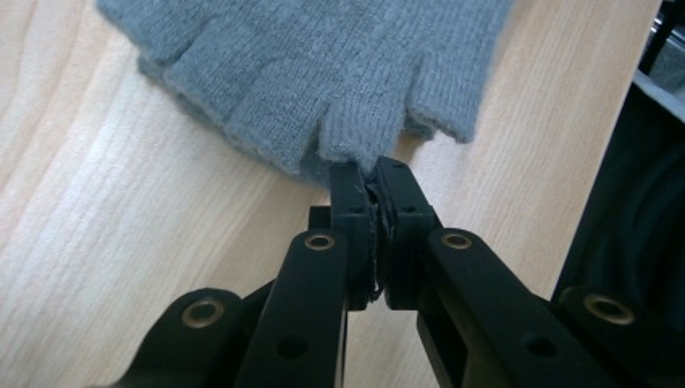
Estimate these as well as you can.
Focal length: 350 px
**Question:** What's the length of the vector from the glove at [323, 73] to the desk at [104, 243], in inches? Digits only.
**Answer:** 4

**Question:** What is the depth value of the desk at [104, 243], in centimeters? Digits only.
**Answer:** 13

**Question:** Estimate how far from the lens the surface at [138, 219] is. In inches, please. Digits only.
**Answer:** 5

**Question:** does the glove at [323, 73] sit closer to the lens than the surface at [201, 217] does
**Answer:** yep

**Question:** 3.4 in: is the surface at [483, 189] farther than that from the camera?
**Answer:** yep

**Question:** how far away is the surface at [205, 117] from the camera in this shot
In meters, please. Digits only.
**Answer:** 0.14

